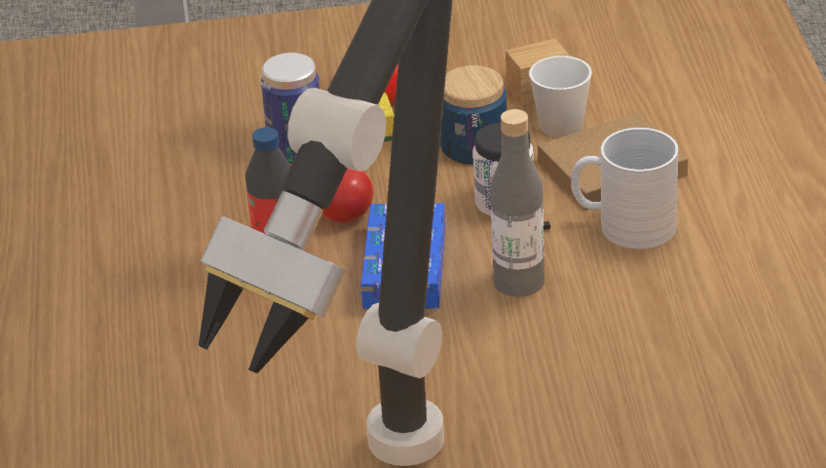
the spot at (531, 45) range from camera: 3.08 m.
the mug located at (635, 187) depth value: 2.76 m.
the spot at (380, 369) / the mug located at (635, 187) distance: 0.45 m.
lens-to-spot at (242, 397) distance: 2.63 m.
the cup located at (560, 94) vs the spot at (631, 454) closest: The spot at (631, 454).
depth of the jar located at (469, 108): 2.92 m.
